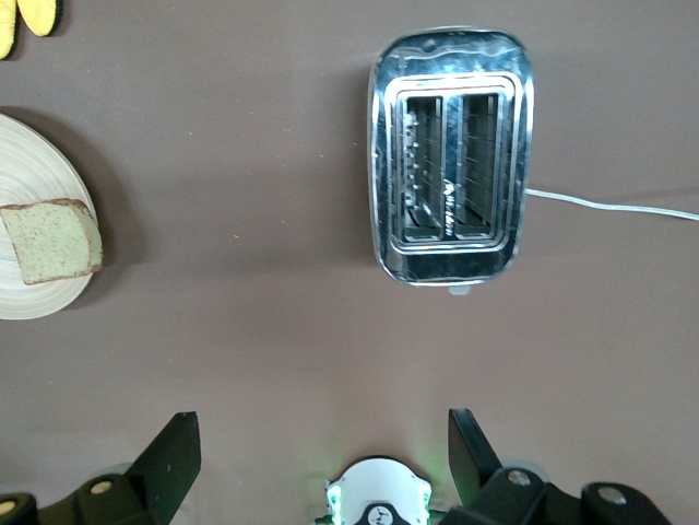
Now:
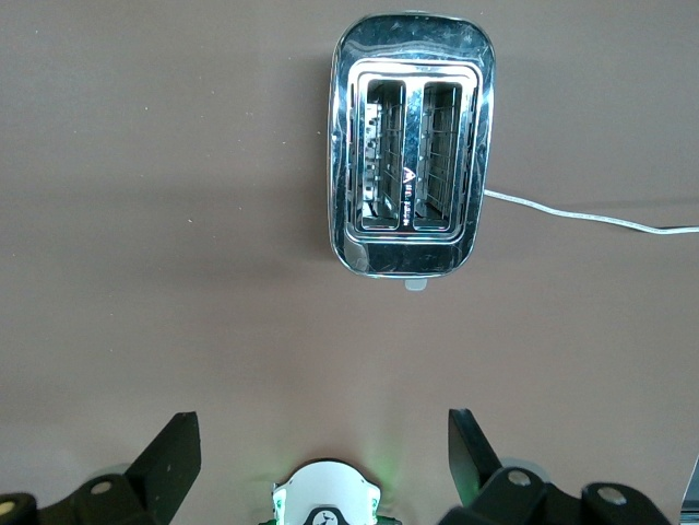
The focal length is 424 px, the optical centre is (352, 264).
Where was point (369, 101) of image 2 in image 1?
[406, 114]
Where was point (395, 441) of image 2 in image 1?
[443, 437]
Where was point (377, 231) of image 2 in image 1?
[421, 242]
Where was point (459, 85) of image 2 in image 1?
[495, 94]
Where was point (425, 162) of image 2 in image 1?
[462, 167]
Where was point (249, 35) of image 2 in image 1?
[283, 55]
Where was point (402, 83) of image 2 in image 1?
[439, 97]
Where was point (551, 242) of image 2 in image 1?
[593, 235]
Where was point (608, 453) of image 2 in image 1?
[663, 444]
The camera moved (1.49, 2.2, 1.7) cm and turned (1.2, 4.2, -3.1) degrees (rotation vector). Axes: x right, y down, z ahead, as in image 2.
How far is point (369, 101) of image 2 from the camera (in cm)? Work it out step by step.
Same point in image 1: (406, 114)
Lens distortion: small
Without the rotation = (406, 114) rotated by (-1.2, -4.2, 3.1) degrees = (382, 127)
Shift in y = 127 − 101 = 26 px
Pixels from centre = 127 − 264 = -137 px
Depth = (focal length × move down − pixels from centre × move ahead) / shift = (424 × 2.2 − (-137) × 1.7) / 26 = (932.8 − (-232.9)) / 26 = 1165.7 / 26 = 44.8 cm
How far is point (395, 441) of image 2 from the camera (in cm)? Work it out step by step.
Same point in image 1: (443, 437)
Lens distortion: small
Without the rotation = (443, 437) rotated by (-1.2, -4.2, 3.1) degrees = (402, 449)
Shift in y = 449 − 441 = 8 px, too small to triangulate
Depth ≈ 71.5 cm
